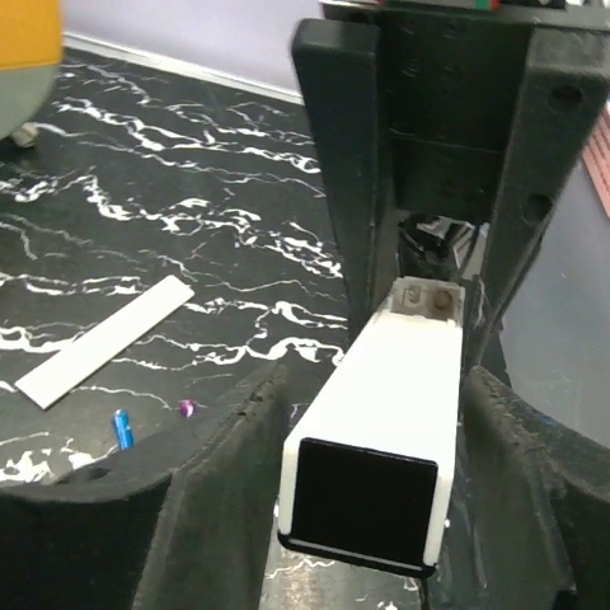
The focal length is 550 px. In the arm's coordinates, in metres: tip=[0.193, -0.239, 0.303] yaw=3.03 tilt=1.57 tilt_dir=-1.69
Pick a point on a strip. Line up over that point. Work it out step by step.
Strip: at (94, 348)
Spot straight below the gripper: (374, 375)
Gap right in the image ≈ -0.129 m
Gap up in the image ≈ 0.166 m
Image right, in the arm's axes = (cos(yaw), sin(yaw)) = (cos(3.03), sin(3.03)) = (-0.994, 0.111)
Image up, in the arm's axes = (-sin(yaw), cos(yaw)) = (-0.111, -0.994)
Move = gap right × image right + gap up × image up = -0.129 × (-0.994, 0.111) + 0.166 × (-0.111, -0.994) = (0.110, -0.179) m
New position = tip + move = (0.193, -0.239) + (0.110, -0.179) = (0.303, -0.418) m
Length of the move = √(0.110² + (-0.179)²) = 0.210 m
Lined up to begin with (within 0.02 m)? 0.210 ≥ 0.02, so no
